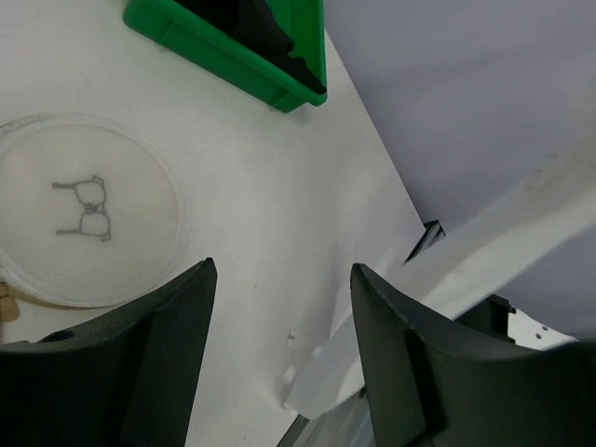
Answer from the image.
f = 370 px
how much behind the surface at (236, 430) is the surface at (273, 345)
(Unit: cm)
~5.3 centimeters

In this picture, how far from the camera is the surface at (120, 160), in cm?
~32.1 centimeters

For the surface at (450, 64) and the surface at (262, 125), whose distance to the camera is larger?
the surface at (450, 64)

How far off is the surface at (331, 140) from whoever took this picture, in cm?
~55.6 centimeters

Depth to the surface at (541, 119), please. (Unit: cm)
~55.4 centimeters

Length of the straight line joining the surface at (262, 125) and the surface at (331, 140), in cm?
~13.7 centimeters

